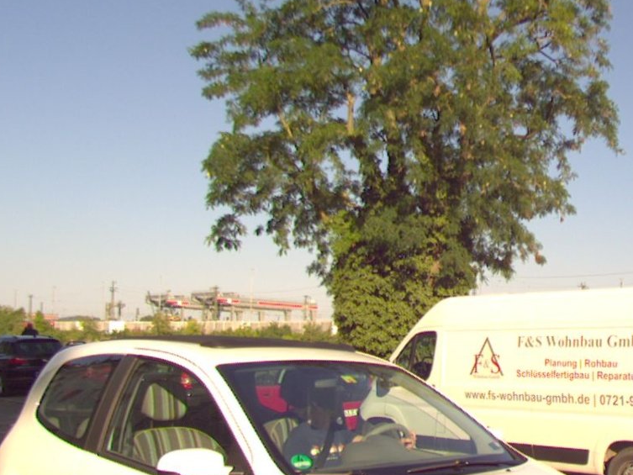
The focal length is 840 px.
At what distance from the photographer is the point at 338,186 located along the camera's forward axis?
2499 centimetres

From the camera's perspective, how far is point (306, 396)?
14.4 feet

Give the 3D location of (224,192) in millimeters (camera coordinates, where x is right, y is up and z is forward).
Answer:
(-2301, 1101, 22846)

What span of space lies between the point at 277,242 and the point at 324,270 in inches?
130

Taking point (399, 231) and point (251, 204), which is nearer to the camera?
point (399, 231)

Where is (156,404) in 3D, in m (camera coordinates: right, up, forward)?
(-0.75, -0.79, 4.22)

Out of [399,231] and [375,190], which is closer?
[399,231]

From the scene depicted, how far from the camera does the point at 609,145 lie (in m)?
20.5

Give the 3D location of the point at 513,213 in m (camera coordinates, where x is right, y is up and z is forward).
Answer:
(4.97, 0.63, 20.97)

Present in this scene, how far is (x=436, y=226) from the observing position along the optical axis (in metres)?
20.8

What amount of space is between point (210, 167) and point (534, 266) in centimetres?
838

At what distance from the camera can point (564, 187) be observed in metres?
21.6

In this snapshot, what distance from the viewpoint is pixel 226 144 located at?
2093cm

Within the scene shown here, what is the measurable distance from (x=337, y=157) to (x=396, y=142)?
3812mm

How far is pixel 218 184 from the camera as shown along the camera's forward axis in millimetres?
23158

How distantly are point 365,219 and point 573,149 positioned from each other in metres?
7.80

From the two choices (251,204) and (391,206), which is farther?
(251,204)

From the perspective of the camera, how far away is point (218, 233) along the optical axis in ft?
75.1

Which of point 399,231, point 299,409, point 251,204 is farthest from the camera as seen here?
point 251,204

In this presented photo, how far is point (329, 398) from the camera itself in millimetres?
4340

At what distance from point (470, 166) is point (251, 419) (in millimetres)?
15951

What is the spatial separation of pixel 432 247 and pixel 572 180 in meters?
5.73

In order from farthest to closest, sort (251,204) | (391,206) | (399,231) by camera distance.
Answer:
1. (251,204)
2. (391,206)
3. (399,231)
